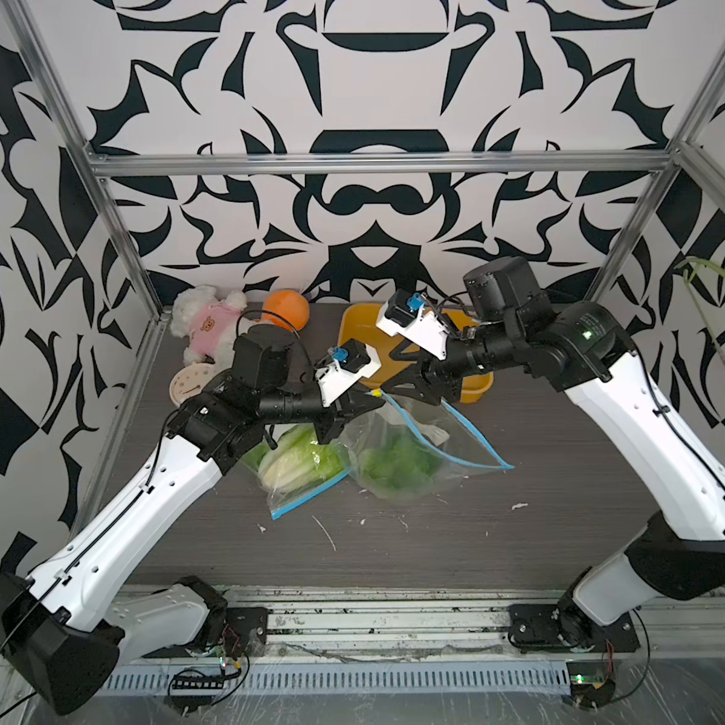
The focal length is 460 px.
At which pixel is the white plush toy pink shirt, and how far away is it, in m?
(200, 315), 1.088 m
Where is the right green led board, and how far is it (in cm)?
(589, 681), 71.3 cm
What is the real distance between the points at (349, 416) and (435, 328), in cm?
15.4
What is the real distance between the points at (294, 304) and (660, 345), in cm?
83.9
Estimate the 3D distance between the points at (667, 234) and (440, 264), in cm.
49.2
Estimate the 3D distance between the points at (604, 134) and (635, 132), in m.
0.061
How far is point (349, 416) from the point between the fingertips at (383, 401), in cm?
9.5
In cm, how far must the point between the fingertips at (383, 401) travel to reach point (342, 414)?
10.3
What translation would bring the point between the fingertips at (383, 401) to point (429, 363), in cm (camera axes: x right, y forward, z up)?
4.8, -10.5, 5.7
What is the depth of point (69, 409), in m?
0.903
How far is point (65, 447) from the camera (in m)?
0.890
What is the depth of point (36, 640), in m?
0.368
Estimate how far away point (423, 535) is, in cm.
86.3
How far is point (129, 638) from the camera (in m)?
0.482
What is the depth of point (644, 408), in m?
0.426
